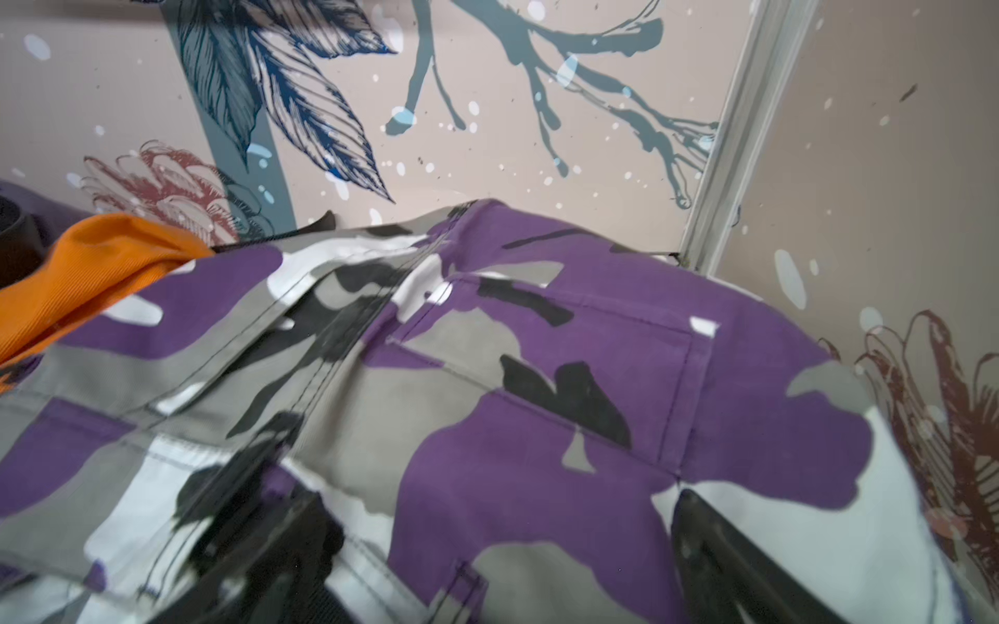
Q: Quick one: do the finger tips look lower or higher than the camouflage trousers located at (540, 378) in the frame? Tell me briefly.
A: The finger tips are lower in the frame.
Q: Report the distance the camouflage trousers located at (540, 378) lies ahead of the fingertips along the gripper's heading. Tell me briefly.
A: Roughly 6.5 centimetres.
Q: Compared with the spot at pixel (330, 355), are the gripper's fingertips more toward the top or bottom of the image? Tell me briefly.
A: The gripper's fingertips are nearer the bottom of the image than the spot at pixel (330, 355).
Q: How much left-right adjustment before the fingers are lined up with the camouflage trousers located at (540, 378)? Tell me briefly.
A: 1.8 centimetres right to line up with the camouflage trousers located at (540, 378).
